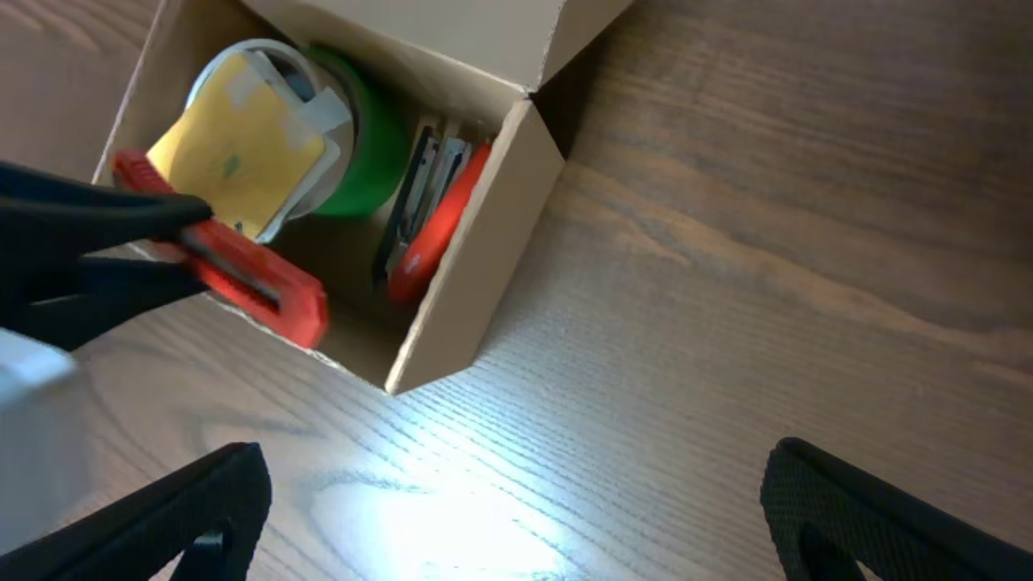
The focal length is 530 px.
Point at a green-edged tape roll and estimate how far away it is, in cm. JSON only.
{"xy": [375, 175], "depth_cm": 29.0}
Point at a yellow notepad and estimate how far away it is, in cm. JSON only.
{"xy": [234, 155], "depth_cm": 23.3}
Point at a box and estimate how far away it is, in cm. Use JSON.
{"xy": [468, 54], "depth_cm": 20.6}
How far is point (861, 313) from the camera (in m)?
0.26
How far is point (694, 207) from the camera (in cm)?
28.2
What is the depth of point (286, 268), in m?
0.18
